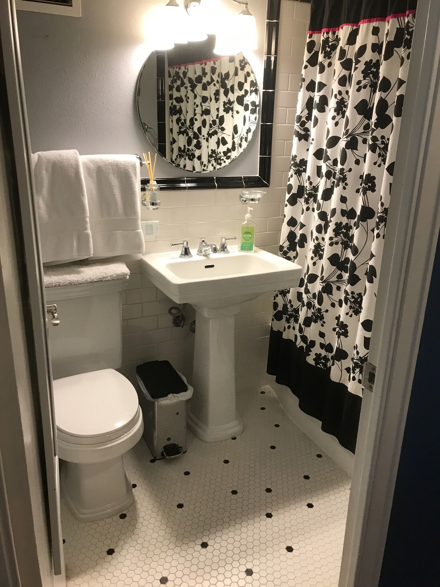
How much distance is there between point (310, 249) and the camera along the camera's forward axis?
2174 mm

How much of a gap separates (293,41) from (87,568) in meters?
2.48

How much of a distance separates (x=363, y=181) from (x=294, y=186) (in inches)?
20.7

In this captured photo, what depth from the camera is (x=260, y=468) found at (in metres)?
2.18

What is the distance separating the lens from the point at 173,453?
2170 millimetres

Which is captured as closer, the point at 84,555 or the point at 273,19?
the point at 84,555

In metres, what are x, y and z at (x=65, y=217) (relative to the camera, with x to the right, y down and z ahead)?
(-0.64, -0.31, 1.90)

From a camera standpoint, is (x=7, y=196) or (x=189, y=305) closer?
(x=7, y=196)

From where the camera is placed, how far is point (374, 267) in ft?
5.74

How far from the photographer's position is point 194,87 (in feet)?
7.02

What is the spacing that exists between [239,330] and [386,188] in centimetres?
126

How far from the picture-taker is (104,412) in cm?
177

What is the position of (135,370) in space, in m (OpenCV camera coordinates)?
(-0.44, 0.40, 2.38)

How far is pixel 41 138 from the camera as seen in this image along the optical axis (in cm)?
191

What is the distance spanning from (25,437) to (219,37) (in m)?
1.94

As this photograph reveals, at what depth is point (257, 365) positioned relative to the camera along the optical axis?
2.80m

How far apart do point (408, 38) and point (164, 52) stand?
3.38 ft

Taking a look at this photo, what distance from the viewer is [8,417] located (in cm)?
75

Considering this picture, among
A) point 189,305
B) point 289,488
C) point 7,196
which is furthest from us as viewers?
point 189,305

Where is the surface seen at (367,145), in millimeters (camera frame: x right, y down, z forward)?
(580, -581, 1796)

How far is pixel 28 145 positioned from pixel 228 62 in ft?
4.85

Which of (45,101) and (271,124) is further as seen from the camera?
(271,124)

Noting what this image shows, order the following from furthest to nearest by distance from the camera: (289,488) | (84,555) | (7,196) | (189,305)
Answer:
(189,305)
(289,488)
(84,555)
(7,196)
